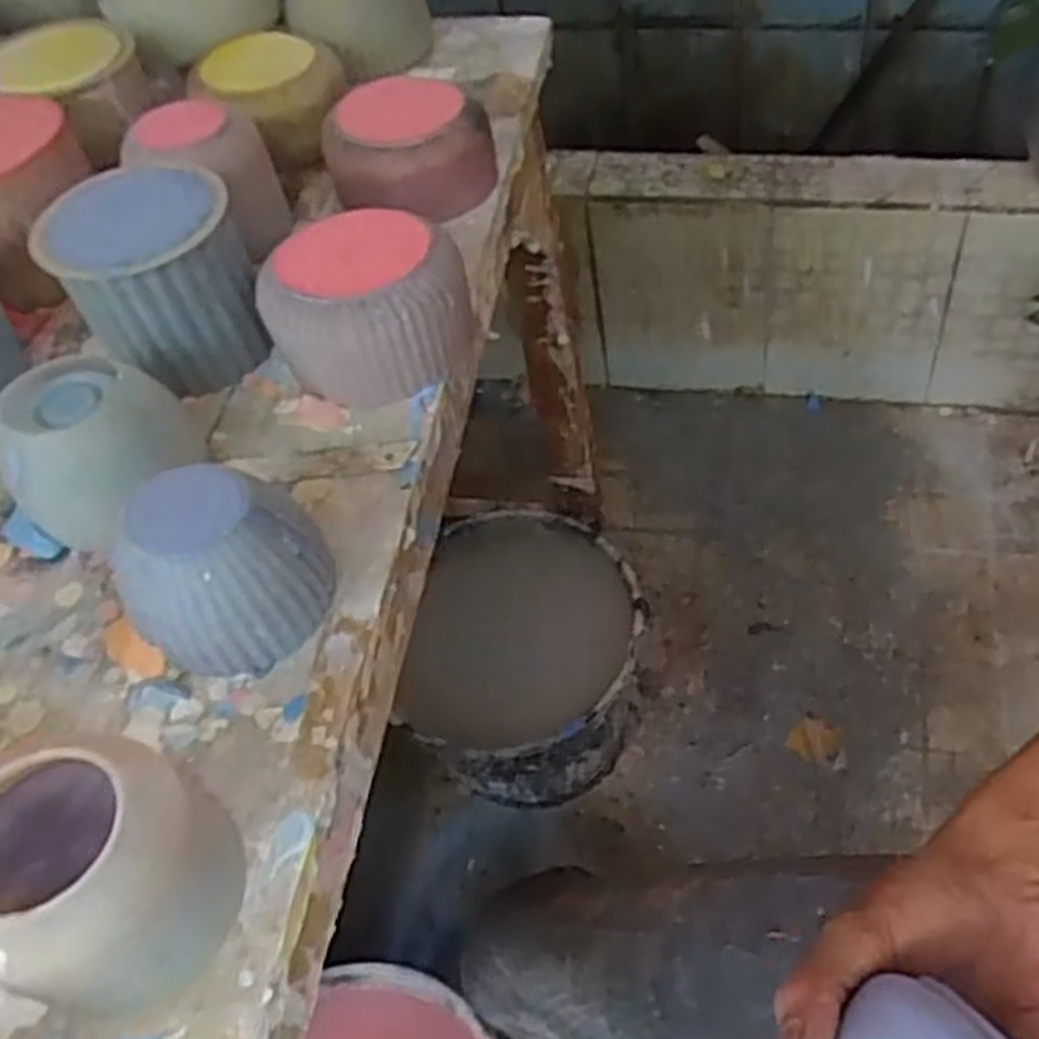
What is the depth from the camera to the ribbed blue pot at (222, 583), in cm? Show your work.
Edge pixels: (110, 569), (335, 569)
True span parallel to the image plane ~ 9.6 cm
Span in pixels = 335 - 110 = 225 px
Focal length ~ 960 px
Depth = focal length * true span / span in pixels = 960 * 9.6 / 225 = 41.0 cm
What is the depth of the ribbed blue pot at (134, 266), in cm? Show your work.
Edge pixels: (93, 175), (249, 373)
True span parallel to the image plane ~ 13.5 cm
Span in pixels = sqrt((249 - 93)**2 + (373 - 175)**2) = 252 px
Depth = focal length * true span / span in pixels = 960 * 13.5 / 252 = 51.4 cm
